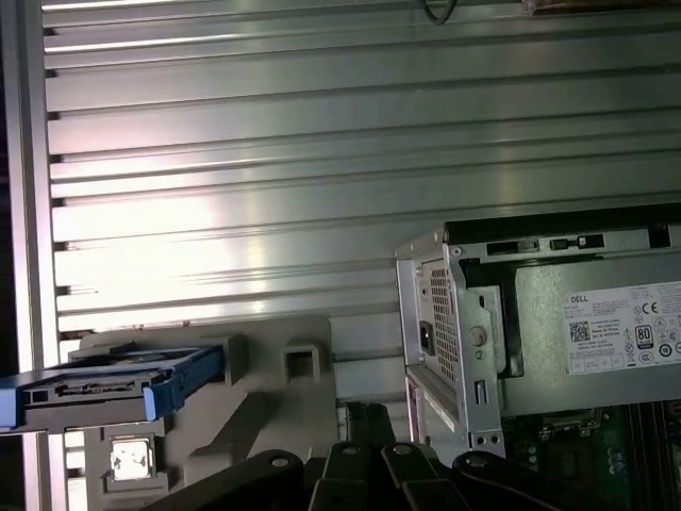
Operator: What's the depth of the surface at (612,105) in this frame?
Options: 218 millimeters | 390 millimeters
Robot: 390 millimeters
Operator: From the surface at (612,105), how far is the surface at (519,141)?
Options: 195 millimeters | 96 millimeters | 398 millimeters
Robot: 96 millimeters
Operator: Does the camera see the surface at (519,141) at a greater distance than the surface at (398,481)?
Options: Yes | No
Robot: Yes
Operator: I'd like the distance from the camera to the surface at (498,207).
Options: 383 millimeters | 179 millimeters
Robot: 383 millimeters
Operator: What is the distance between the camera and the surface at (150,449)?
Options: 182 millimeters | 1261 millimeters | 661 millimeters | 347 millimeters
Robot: 347 millimeters
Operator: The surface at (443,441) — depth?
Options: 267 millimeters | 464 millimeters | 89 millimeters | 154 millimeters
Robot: 267 millimeters
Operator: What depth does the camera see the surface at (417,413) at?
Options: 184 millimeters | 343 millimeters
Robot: 343 millimeters
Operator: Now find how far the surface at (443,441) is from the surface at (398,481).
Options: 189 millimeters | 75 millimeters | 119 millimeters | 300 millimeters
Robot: 189 millimeters
